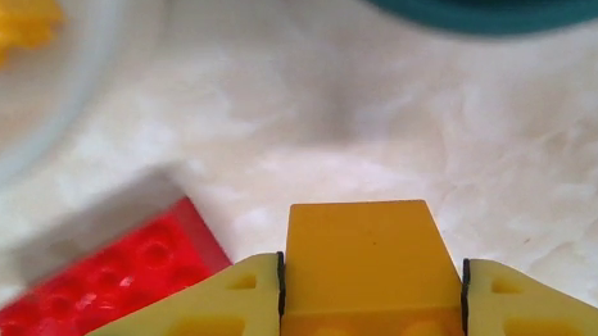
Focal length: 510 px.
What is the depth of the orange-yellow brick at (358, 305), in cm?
7.6
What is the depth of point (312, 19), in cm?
16.3
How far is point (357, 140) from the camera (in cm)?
16.9
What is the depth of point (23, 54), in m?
0.156
